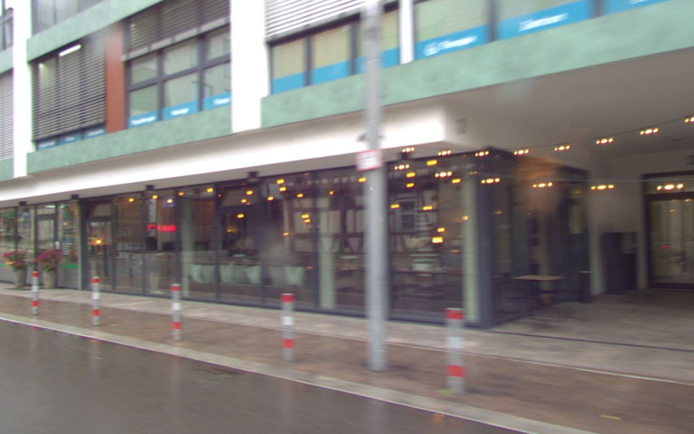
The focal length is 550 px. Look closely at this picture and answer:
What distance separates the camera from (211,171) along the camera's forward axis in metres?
10.3

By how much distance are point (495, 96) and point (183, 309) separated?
23.2 ft

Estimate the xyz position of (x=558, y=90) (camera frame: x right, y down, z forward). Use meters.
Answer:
(2.75, -1.60, 7.30)

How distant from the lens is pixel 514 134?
30.1ft

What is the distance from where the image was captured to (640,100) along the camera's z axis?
8042 mm

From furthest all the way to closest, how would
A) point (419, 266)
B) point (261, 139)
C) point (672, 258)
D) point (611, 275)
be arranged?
point (672, 258) → point (611, 275) → point (419, 266) → point (261, 139)

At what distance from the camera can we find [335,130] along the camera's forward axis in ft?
27.6

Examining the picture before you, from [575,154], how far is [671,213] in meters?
6.51

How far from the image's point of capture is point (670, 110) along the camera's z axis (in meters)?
8.68

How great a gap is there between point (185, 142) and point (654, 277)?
11.0 m

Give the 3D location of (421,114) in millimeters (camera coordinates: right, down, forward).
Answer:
(1008, -1360, 7566)

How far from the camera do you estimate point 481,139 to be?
824 centimetres

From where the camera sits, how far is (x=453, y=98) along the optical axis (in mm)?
7602

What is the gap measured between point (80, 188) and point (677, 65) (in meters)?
11.8

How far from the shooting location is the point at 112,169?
1195 centimetres

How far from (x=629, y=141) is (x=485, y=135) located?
5.05 meters

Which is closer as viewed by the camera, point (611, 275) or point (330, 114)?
point (330, 114)

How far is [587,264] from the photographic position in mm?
12618

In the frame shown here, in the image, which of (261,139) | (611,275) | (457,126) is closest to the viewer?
(457,126)

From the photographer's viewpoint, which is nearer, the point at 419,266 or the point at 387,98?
the point at 387,98

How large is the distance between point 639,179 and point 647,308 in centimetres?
440

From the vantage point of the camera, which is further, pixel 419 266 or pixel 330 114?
pixel 419 266

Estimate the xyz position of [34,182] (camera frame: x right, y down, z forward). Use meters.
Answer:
(-8.06, -0.86, 14.07)
